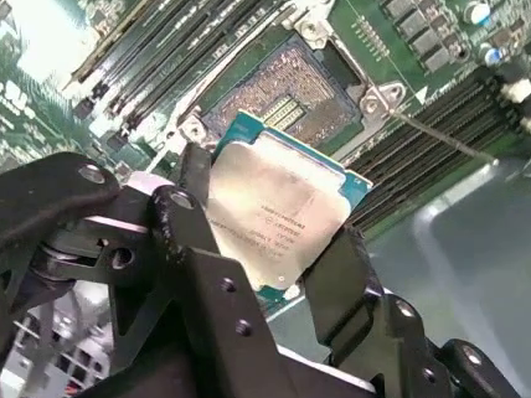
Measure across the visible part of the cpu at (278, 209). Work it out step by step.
Physical size ~ 4.5 cm
Opposite edges: (210, 155), (325, 247)
Size in the image = sqrt((325 - 210)**2 + (247 - 155)**2) = 147 px
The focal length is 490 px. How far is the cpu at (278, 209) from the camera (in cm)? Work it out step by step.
Distance = focal length * physical size / size in the image = 490 * 4.5 / 147 = 15.0 cm
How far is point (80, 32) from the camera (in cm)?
22.1
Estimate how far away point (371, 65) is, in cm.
22.8
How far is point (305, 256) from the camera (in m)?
0.152
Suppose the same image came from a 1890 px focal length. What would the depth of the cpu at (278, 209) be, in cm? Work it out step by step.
Distance = focal length * physical size / size in the image = 1890 * 4.5 / 147 = 57.9 cm
